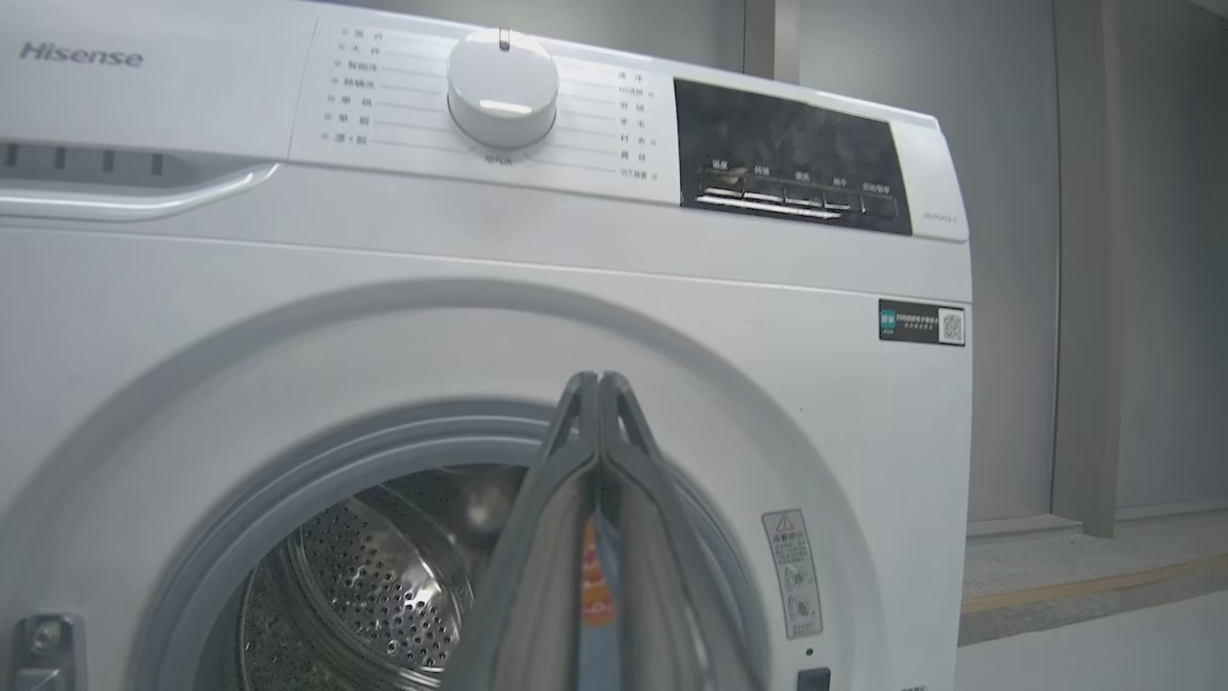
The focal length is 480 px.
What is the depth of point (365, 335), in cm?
23.4
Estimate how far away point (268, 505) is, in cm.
22.3
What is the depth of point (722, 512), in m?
0.28
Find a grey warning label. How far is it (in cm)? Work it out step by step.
Position in the image: (782, 521)
Opposite edges: (781, 512), (808, 635)
Apparent size = √((808 - 781)² + (635 - 512)²) = 126 px
True size ≈ 8.0 cm
Distance = focal length · true size / apparent size = 480 · 8.0 / 126 = 30.5 cm
